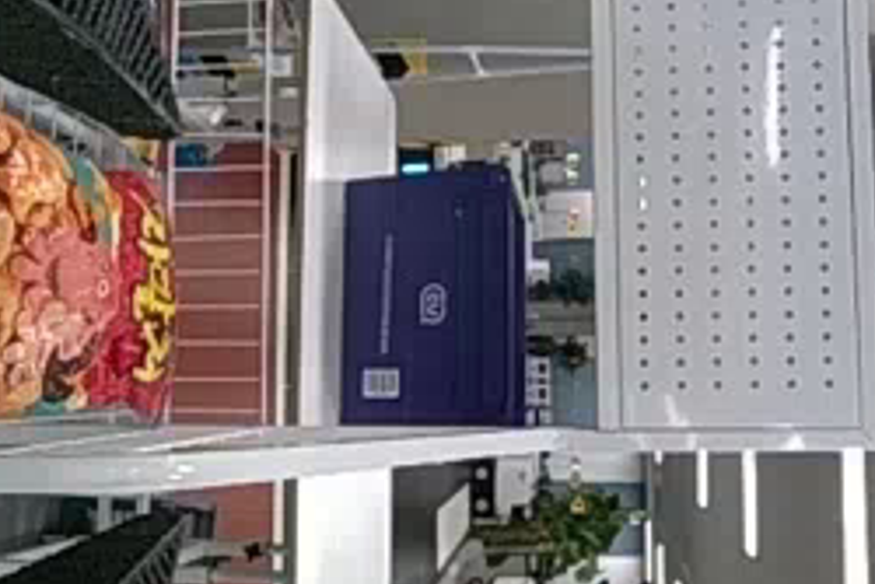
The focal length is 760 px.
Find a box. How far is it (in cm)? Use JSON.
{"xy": [435, 229], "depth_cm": 142.9}
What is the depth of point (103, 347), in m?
0.438
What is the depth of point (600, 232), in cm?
53.9
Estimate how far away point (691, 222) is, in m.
0.534
